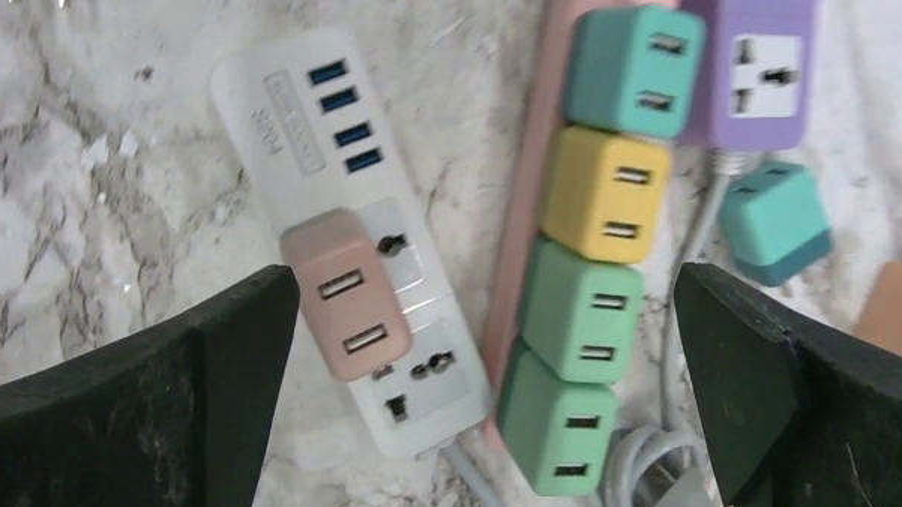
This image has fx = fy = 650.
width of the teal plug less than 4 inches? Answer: Yes
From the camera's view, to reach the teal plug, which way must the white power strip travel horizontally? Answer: Right
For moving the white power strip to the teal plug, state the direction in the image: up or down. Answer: Down
